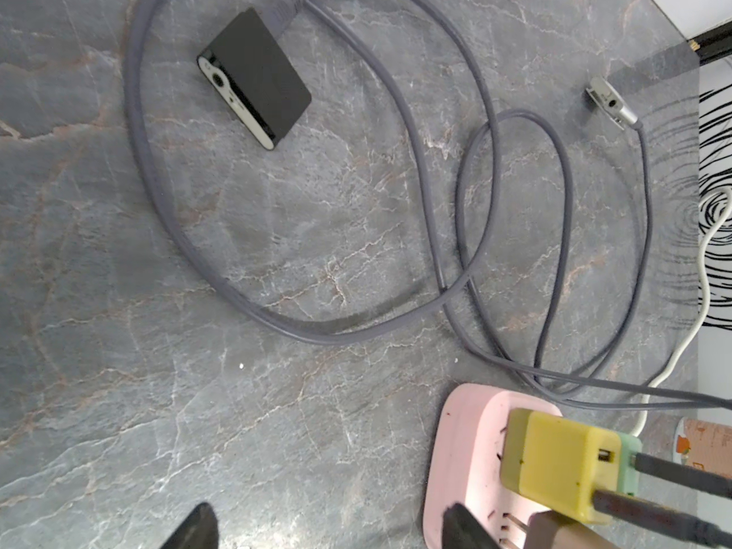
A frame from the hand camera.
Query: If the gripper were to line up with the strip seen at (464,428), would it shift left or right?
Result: right
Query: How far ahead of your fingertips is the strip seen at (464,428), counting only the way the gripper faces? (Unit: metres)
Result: 0.098 m
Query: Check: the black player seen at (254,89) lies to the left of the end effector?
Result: yes
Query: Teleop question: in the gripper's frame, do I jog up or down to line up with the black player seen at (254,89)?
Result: up
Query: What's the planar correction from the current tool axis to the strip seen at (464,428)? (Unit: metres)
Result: right 0.074 m, down 0.068 m
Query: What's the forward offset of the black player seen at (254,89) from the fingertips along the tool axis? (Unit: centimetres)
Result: 10.6 cm
